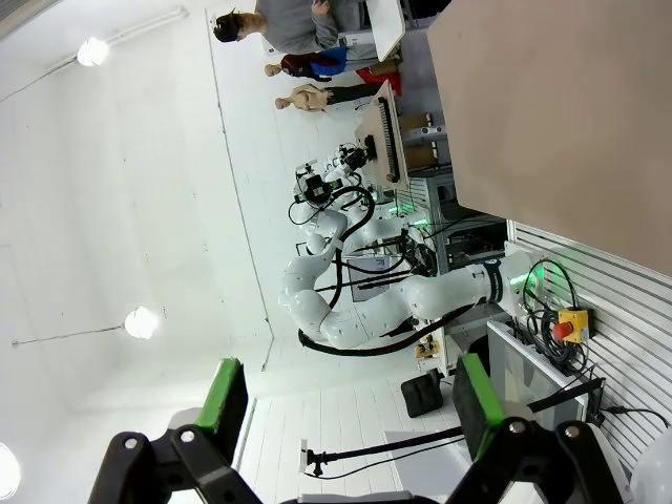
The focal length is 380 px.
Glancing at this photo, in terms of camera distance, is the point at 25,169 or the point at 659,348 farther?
the point at 25,169

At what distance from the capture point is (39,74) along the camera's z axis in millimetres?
3897

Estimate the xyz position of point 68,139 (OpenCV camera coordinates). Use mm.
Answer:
(-3951, -1751, 4397)

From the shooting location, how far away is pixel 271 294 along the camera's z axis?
5.293 m

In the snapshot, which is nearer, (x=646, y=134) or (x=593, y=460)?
(x=593, y=460)

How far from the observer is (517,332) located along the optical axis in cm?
115.3

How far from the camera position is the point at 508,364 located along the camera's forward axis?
1169 millimetres

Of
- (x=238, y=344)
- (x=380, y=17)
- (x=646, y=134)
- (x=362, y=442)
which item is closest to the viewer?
(x=646, y=134)

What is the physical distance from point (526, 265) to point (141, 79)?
528.3 centimetres

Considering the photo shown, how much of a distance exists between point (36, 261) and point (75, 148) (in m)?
1.727

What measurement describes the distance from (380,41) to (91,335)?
5.553 m

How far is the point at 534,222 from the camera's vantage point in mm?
744

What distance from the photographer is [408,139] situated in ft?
6.992

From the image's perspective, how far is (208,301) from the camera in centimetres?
524.5

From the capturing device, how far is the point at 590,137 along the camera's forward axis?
0.496 metres

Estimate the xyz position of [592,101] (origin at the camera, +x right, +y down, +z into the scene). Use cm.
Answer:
(39.7, -24.5, 46.3)

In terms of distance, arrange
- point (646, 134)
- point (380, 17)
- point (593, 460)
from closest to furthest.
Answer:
point (593, 460) → point (646, 134) → point (380, 17)

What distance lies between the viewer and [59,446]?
10.786 feet

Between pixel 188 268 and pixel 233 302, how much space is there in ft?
2.672

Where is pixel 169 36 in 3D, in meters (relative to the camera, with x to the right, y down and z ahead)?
(-2.308, -3.044, 4.229)

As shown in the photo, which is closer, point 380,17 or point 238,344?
point 380,17

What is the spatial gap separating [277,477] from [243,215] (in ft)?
10.921

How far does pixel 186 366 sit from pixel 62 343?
1.870 meters
